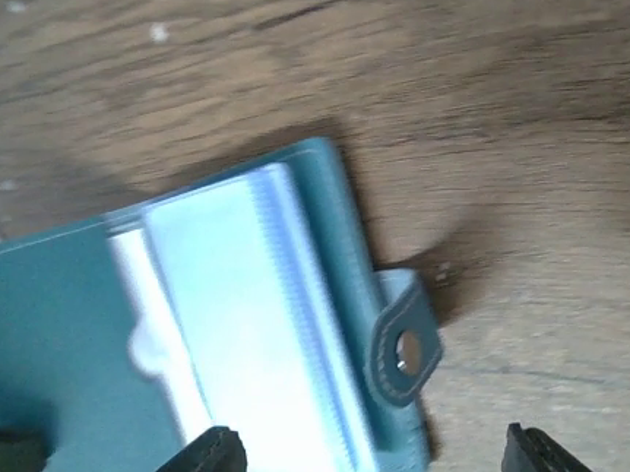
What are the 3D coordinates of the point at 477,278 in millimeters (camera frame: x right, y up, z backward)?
(43, -11, -147)

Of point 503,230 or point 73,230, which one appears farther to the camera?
point 73,230

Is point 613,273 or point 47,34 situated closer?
point 613,273

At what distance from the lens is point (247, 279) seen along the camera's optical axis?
16.7 cm

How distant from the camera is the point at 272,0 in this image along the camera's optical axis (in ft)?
0.538

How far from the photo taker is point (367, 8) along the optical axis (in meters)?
0.148

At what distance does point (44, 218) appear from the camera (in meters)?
0.251

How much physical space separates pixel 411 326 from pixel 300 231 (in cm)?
4.2

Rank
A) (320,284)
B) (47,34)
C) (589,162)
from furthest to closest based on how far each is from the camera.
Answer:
1. (47,34)
2. (320,284)
3. (589,162)

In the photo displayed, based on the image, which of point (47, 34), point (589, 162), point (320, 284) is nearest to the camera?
point (589, 162)

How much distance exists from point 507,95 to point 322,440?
10.8 cm

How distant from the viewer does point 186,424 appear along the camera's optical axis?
7.77 inches

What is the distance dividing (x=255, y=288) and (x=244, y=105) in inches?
2.21

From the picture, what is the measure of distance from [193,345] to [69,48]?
4.67 inches

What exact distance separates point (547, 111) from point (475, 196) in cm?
2.7

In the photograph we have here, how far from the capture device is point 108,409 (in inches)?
7.81

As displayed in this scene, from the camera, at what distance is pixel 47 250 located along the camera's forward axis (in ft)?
0.630

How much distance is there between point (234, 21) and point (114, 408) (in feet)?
0.435

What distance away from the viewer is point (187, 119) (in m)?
0.192

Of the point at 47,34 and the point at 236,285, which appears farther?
the point at 47,34

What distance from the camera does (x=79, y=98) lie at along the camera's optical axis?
22.0 cm

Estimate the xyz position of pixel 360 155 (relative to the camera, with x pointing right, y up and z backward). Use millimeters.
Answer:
(13, 22, -159)

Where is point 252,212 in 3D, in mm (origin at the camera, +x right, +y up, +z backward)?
(-17, 6, -161)
